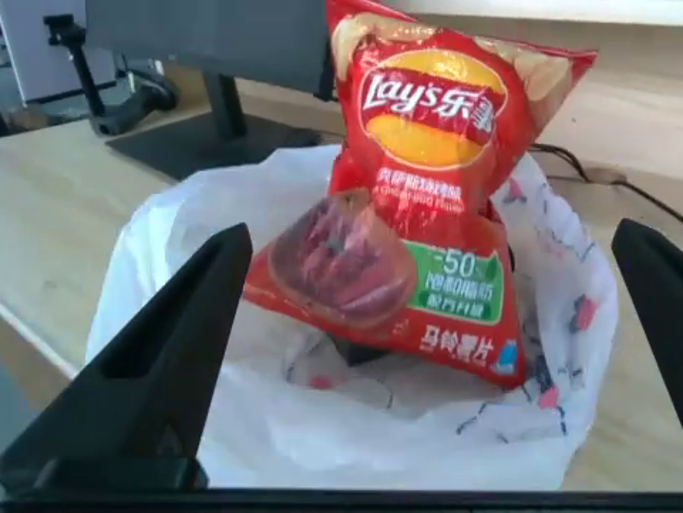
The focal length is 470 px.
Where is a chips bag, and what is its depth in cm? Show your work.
Pixel: (386, 270)
Opposite edges: (381, 346), (453, 32)
Size in the image = sqrt((453 - 381)^2 + (346 - 32)^2) = 322 px
True size ≈ 15.9 cm
Depth = focal length * true size / size in the image = 470 * 15.9 / 322 = 23.2 cm
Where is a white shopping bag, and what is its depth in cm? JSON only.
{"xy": [396, 422], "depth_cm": 23.6}
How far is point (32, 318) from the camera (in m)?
0.336
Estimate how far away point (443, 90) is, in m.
0.220
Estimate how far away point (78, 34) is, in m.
0.952
